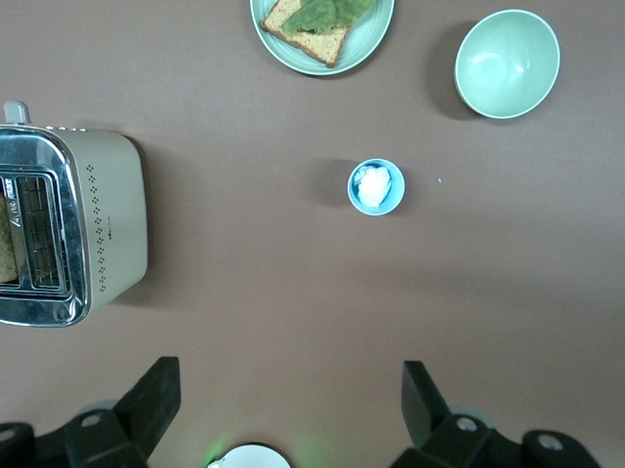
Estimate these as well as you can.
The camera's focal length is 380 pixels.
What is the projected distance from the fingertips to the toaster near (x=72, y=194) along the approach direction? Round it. 29 centimetres
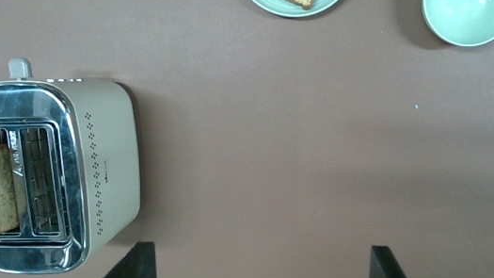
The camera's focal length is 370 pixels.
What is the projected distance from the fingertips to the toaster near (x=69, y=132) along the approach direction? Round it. 29 centimetres
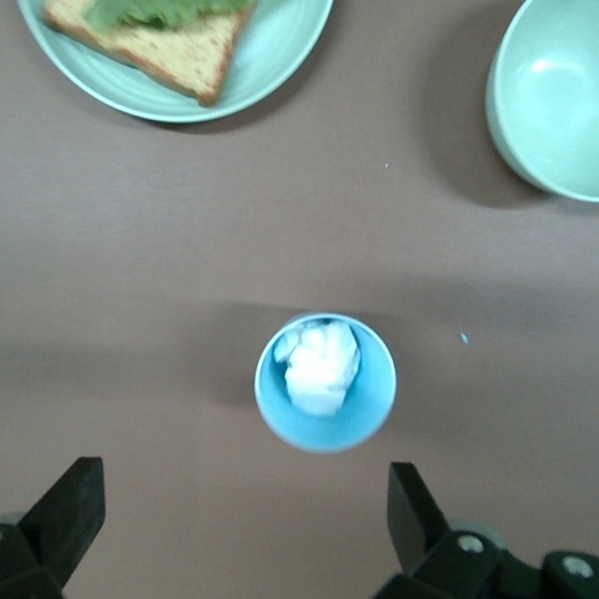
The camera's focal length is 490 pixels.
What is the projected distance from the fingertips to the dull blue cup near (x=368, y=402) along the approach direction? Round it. 13 centimetres
